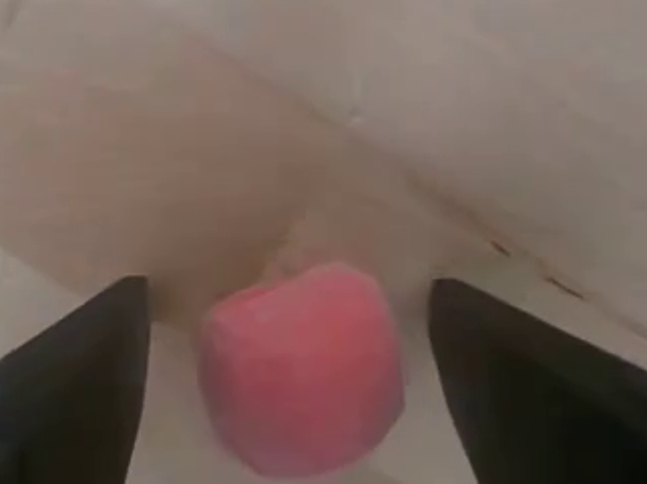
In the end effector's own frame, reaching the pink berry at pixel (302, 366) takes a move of 0.0 centimetres to the left, 1.3 centimetres down and 0.3 centimetres forward.
